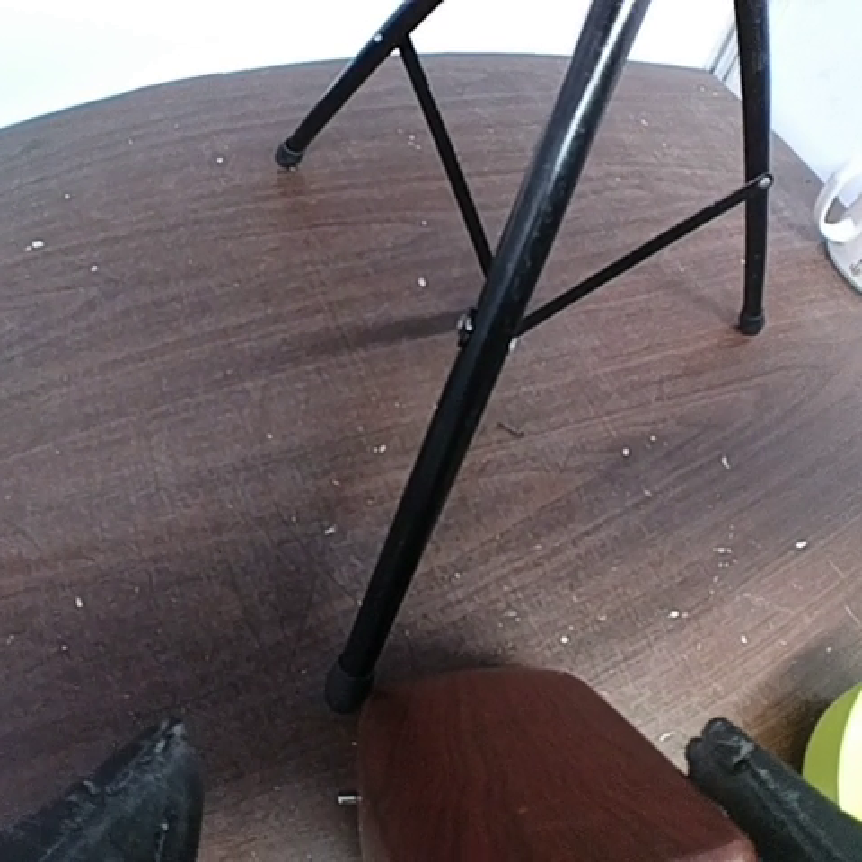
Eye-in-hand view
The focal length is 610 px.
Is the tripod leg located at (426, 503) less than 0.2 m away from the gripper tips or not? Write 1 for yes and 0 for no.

1

